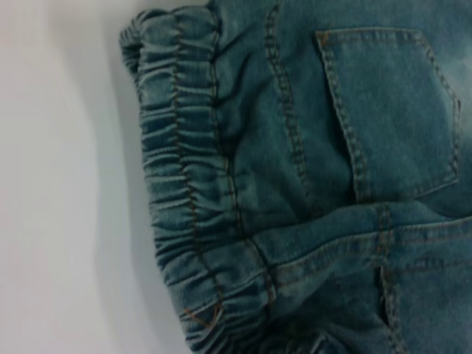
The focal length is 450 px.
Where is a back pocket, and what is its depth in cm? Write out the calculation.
Pixel: (397, 106)
Opposite edges: (377, 28), (419, 195)
Size in pixels = √((419 - 377)² + (195 - 28)²) = 172 px
Real size ≈ 11.7 cm
Depth = focal length × real size / size in pixels = 450 × 11.7 / 172 = 30.6 cm
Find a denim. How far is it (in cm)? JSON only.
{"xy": [307, 125], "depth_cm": 26.0}
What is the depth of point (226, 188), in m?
0.22
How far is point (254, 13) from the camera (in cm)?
24.2
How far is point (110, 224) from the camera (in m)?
0.20
